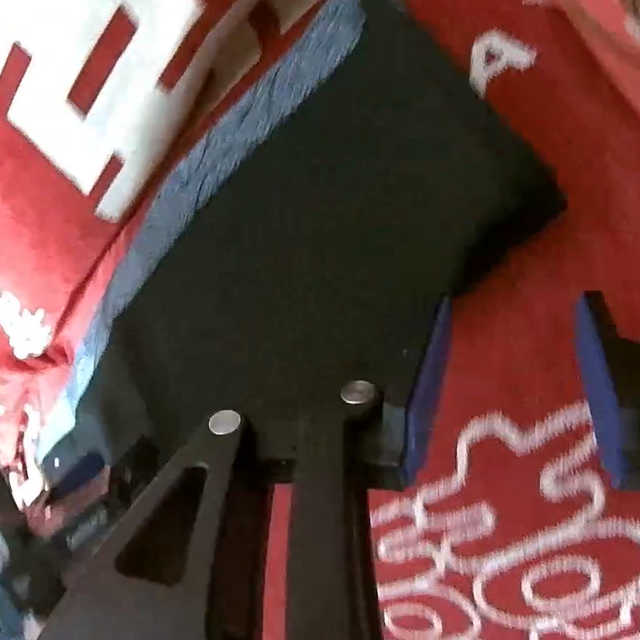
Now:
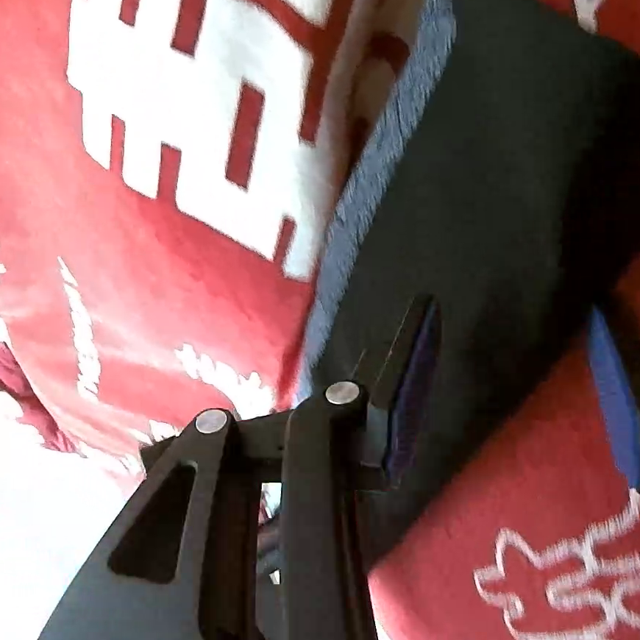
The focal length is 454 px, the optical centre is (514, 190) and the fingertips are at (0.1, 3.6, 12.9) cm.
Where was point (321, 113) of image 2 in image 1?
[189, 65]
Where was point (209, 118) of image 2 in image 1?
[70, 32]
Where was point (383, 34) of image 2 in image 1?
[264, 2]
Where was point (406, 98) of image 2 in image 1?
[285, 88]
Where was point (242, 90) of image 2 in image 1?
[115, 15]
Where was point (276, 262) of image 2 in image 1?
[90, 199]
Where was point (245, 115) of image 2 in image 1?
[109, 41]
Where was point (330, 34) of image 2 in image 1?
out of view
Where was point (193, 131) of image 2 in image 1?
[49, 40]
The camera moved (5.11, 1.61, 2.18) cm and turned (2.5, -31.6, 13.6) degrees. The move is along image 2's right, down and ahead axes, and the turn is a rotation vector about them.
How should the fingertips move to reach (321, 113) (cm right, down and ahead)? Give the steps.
In image 1: (189, 65)
Lens distortion: too large to triangulate
Depth by eye ~ 24.4 cm
Right of the camera ~ -11.2 cm
Down from the camera ~ -4.5 cm
Offset = (right, down, depth) - fingertips = (-11.2, -4.5, 24.4) - (0.1, 3.6, 12.9) = (-11.3, -8.1, 11.5) cm
If I closed now, would that point be between the fingertips? no
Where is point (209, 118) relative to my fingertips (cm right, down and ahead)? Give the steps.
In image 1: (70, 32)
Lens distortion: too large to triangulate
Depth by eye ~ 24.5 cm
Right of the camera ~ -19.9 cm
Down from the camera ~ -4.7 cm
Offset = (right, down, depth) - fingertips = (-19.9, -4.7, 24.5) - (0.1, 3.6, 12.9) = (-20.0, -8.3, 11.6) cm
If I closed now, would that point be between the fingertips? no
